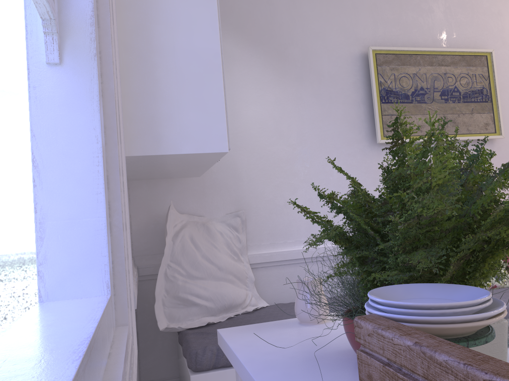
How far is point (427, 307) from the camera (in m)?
0.53
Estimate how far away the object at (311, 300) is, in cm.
149.1
